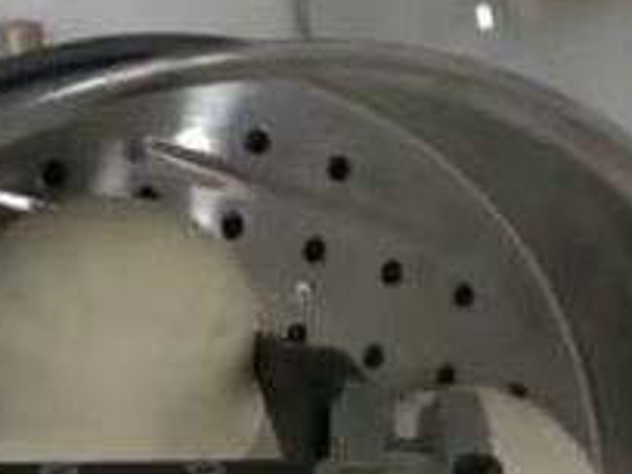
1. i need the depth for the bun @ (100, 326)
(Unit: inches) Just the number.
8.8
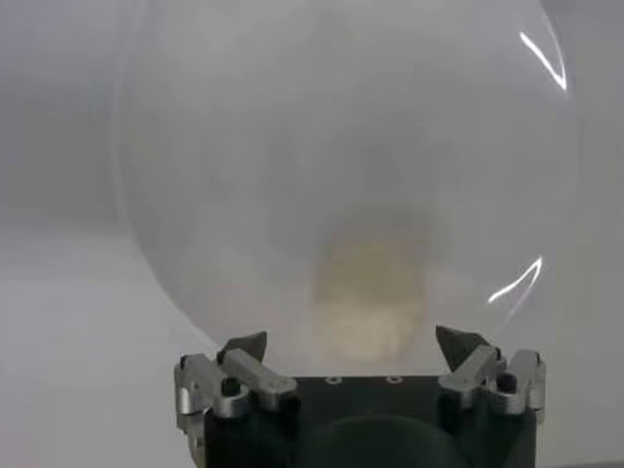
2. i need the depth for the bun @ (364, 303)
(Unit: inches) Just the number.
11.8
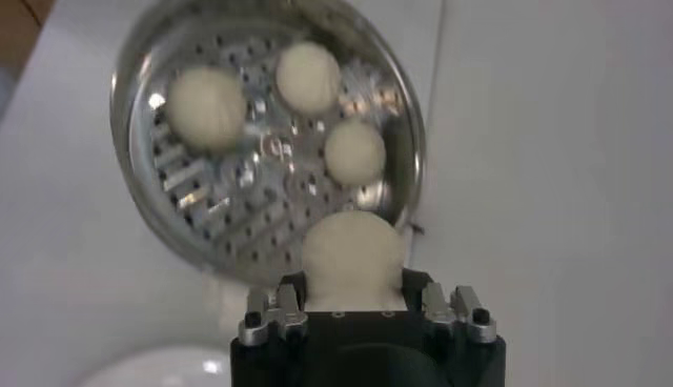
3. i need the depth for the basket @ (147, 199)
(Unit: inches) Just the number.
12.2
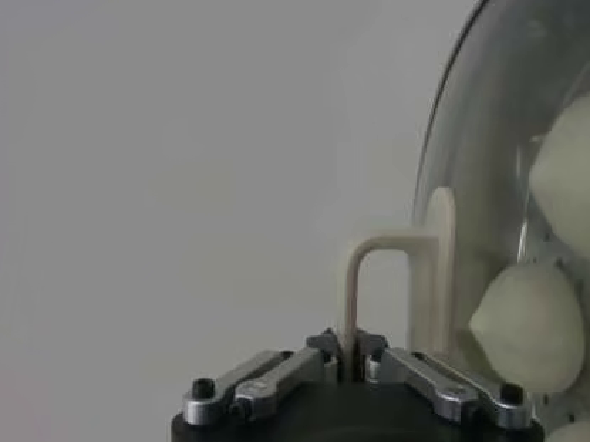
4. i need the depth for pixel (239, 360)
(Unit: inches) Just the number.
20.0
